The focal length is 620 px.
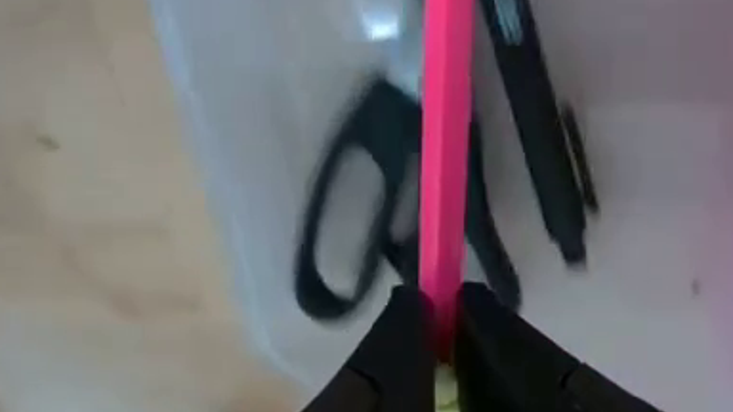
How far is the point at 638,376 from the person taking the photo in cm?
18.1

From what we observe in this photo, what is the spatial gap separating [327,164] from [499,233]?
5.4 centimetres

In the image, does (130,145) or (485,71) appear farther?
(130,145)

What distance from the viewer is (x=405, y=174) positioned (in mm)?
164

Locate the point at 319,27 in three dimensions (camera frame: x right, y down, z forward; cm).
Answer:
(-1.3, -5.0, 17.2)

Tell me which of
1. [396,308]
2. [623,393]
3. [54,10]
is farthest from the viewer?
[54,10]

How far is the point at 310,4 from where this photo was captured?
17.0cm

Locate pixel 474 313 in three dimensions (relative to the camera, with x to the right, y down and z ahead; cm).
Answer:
(1.6, 1.6, 9.2)

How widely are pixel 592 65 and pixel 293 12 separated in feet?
0.270

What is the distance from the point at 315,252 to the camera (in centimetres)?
19.9

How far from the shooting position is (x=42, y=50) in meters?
0.224

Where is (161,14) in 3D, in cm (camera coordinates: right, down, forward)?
(-6.4, -6.0, 19.4)

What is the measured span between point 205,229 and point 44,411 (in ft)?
0.696

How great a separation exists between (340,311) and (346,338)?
0.034 metres

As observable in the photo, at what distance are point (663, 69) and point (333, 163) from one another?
0.091 metres

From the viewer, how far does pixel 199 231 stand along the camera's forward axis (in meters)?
0.233

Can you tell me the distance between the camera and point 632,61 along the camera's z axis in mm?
142

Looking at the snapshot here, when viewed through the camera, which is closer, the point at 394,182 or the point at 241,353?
the point at 394,182

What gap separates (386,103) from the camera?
0.164 meters

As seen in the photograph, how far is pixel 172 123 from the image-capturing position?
21.3 cm

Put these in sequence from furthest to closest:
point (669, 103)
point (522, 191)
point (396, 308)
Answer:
point (522, 191) → point (669, 103) → point (396, 308)

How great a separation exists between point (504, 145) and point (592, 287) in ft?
0.163

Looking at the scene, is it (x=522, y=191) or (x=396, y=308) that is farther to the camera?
(x=522, y=191)
